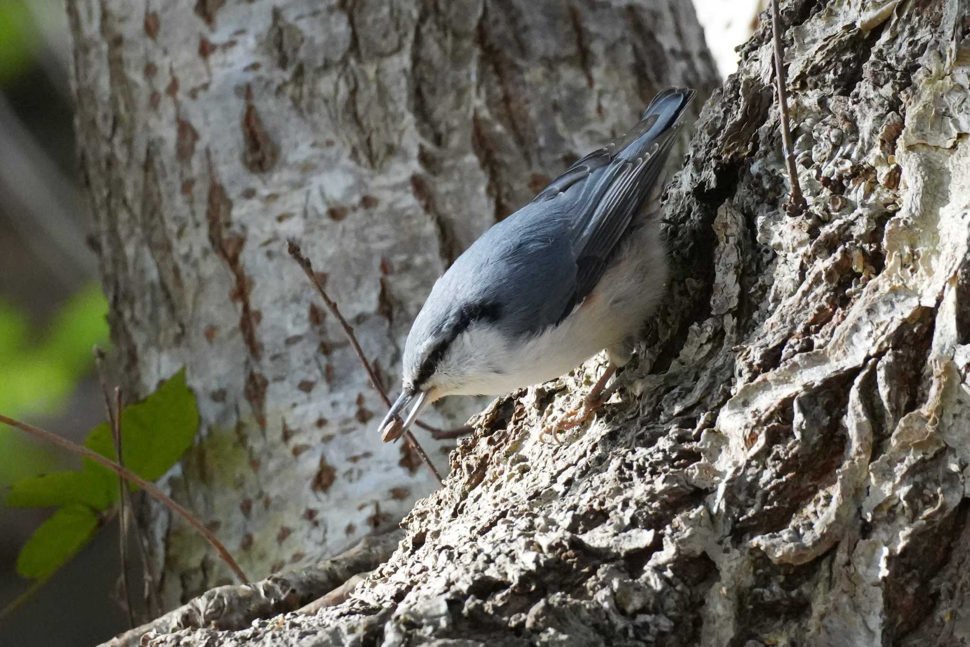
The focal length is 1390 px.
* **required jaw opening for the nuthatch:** 5.4 centimeters
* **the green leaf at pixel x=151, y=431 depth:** 45.6 centimeters
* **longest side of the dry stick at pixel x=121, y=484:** 8.8 centimeters
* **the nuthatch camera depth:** 39.9 centimeters
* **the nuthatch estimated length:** 13.3 centimeters
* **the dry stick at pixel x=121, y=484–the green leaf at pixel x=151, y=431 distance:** 2.4 centimeters
